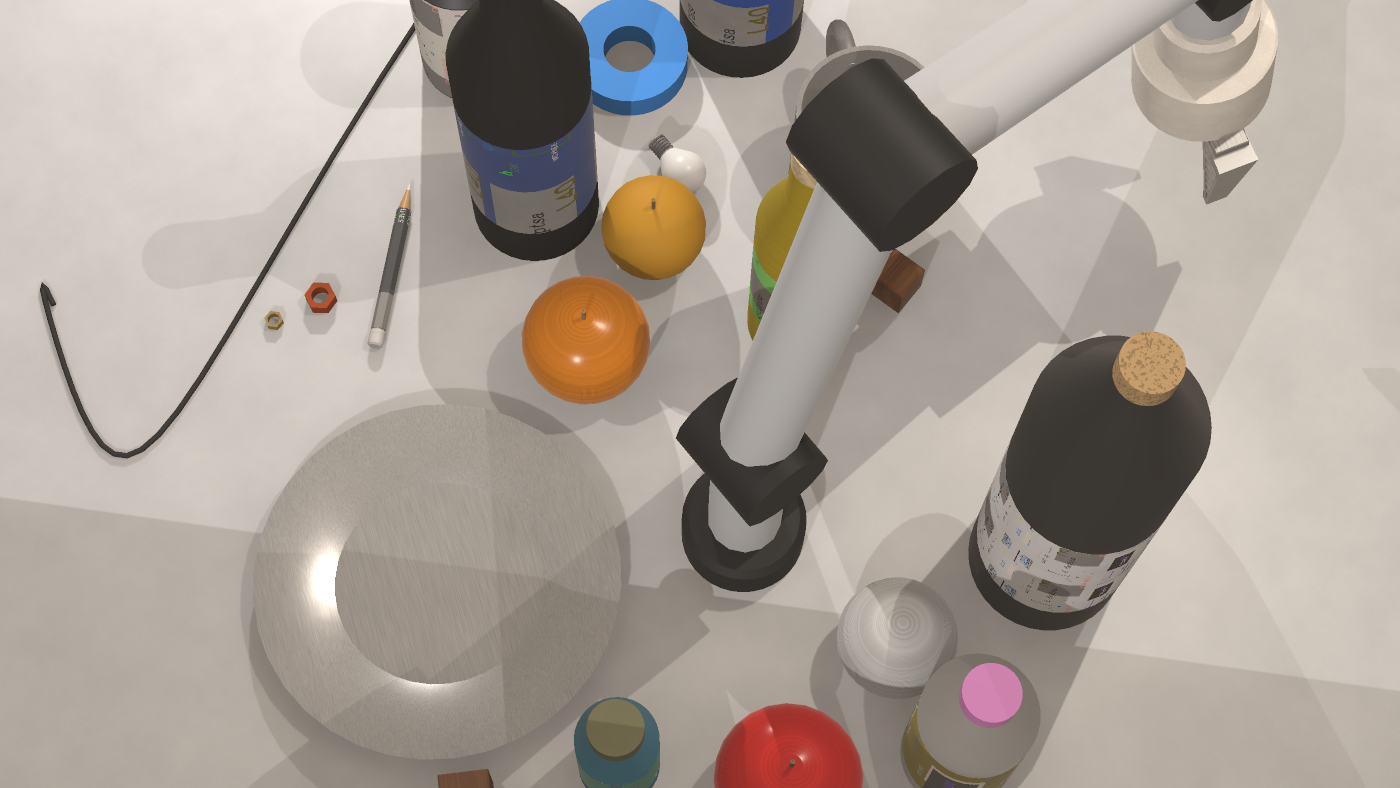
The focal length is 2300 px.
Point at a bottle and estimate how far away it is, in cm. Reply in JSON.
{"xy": [970, 725], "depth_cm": 115.0}
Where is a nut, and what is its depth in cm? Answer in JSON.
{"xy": [317, 290], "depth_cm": 136.3}
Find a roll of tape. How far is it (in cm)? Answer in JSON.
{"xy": [643, 30], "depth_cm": 141.2}
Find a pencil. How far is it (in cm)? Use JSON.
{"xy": [390, 272], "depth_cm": 136.4}
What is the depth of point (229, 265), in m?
1.37
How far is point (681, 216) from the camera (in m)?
1.33
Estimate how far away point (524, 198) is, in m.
1.29
